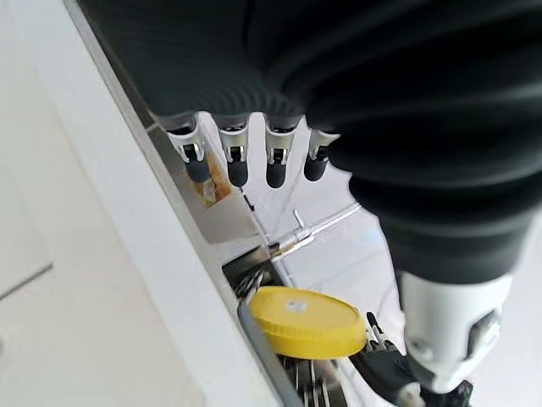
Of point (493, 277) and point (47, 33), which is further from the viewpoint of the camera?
point (47, 33)

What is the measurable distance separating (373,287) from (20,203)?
2.333 ft

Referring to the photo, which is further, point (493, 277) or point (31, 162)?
point (31, 162)

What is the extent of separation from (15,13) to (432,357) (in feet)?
0.899

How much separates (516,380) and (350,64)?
969 mm

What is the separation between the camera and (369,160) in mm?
62

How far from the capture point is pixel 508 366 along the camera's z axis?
669mm

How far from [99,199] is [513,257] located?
178 millimetres

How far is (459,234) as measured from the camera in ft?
0.204

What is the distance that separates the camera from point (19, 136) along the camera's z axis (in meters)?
0.153

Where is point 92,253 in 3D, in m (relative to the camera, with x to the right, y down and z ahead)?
(-0.105, 0.020, 0.150)

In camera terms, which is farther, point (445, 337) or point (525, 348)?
point (525, 348)

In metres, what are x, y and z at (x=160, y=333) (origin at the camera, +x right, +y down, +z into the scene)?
(-0.064, 0.063, 0.144)

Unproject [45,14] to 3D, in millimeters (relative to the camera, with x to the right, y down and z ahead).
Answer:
(-154, -135, 170)

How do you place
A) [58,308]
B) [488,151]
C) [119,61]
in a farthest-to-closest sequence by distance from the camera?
1. [58,308]
2. [119,61]
3. [488,151]

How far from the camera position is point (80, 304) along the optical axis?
15.6 cm

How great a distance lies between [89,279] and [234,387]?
10.7cm

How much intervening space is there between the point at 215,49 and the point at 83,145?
131mm

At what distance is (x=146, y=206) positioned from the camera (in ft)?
0.566

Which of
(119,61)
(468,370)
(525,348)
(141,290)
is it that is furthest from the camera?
(525,348)

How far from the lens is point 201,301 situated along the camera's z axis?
0.177 metres

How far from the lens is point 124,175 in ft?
0.552

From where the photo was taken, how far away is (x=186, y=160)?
0.156 metres
